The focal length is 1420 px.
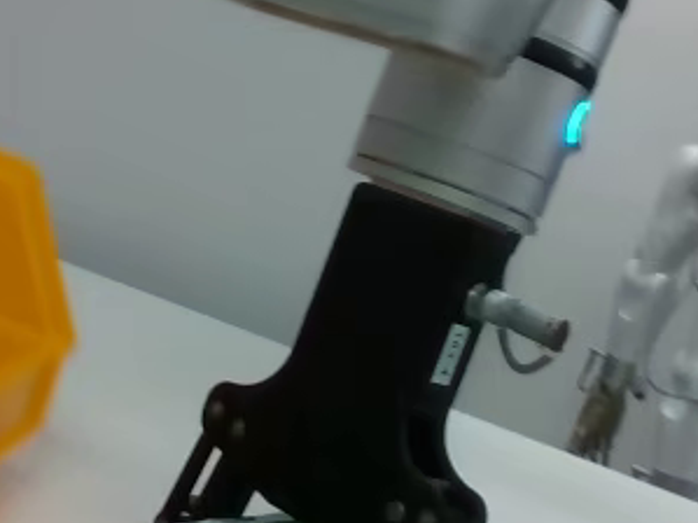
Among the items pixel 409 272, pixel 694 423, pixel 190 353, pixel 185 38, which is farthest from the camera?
pixel 694 423

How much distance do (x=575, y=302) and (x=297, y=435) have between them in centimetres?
249.4

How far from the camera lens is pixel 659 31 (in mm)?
2768

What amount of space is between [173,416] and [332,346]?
0.919ft

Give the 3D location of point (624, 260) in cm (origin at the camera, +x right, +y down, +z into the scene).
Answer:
(53.6, -0.1, 285.1)

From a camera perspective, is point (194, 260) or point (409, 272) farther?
point (194, 260)

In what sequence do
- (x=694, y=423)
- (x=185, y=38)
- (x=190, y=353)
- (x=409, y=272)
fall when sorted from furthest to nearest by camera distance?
1. (x=694, y=423)
2. (x=185, y=38)
3. (x=190, y=353)
4. (x=409, y=272)

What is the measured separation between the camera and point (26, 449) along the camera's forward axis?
0.582 meters

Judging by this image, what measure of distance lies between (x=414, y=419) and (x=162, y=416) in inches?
11.10

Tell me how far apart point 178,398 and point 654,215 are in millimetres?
1953

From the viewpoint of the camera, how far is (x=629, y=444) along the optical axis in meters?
2.585

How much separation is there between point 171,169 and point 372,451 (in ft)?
1.740

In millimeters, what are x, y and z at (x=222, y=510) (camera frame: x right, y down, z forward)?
(-38, 76, 428)

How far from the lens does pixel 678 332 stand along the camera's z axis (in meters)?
2.027

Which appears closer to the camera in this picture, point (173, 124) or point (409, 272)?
point (409, 272)

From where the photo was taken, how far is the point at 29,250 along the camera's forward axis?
53.2cm

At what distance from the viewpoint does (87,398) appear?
2.171ft

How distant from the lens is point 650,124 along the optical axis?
2.800 meters

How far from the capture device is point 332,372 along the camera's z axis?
41.2cm

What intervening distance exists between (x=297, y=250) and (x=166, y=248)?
0.086m

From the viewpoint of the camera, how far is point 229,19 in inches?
34.89

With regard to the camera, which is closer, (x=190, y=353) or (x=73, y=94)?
(x=190, y=353)

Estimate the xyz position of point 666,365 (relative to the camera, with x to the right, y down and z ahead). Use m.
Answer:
(0.439, 0.146, 2.027)
